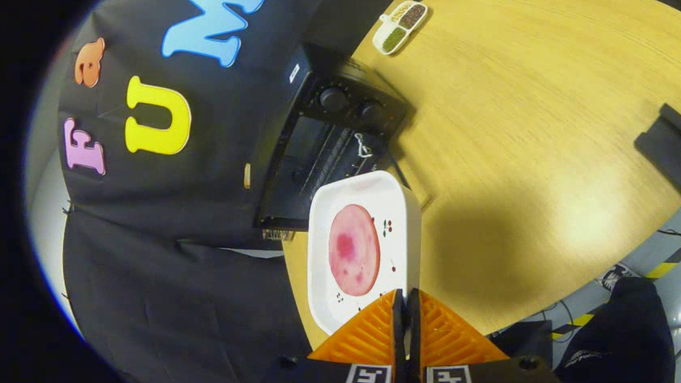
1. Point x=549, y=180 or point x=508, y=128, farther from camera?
Point x=508, y=128.
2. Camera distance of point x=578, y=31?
About 13.8 cm from the camera.
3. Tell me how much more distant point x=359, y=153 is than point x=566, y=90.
It's 24.9 cm deeper.
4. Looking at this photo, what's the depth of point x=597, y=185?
Approximately 13.9 cm.
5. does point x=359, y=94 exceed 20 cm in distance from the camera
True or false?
true
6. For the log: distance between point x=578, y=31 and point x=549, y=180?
Looks like 21.7 cm.
